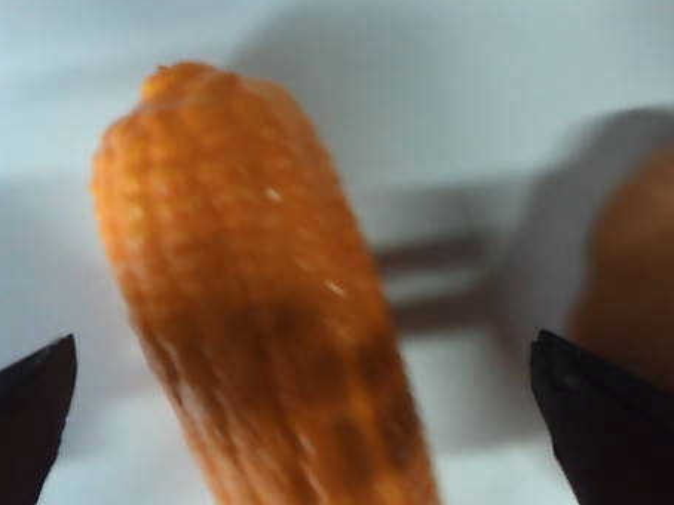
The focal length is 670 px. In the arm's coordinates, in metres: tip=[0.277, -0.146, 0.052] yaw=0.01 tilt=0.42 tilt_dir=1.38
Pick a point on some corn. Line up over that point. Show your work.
Corn: at (267, 339)
Spot straight below the gripper: (306, 357)
Offset right in the picture ≈ -0.008 m
Offset up in the picture ≈ 0.006 m
Picture right, in the arm's axes = (cos(yaw), sin(yaw)) = (cos(0.01), sin(0.01)) = (1.000, 0.010)
Picture up, in the arm's axes = (-sin(yaw), cos(yaw)) = (-0.010, 1.000)
Move = offset right × picture right + offset up × picture up = -0.008 × (1.000, 0.010) + 0.006 × (-0.010, 1.000) = (-0.008, 0.006) m
Goal = tip + move = (0.277, -0.146) + (-0.008, 0.006) = (0.269, -0.140) m
Length of the move = √((-0.008)² + 0.006²) = 0.010 m
Lined up already (within 0.02 m)? 0.010 < 0.02, so yes
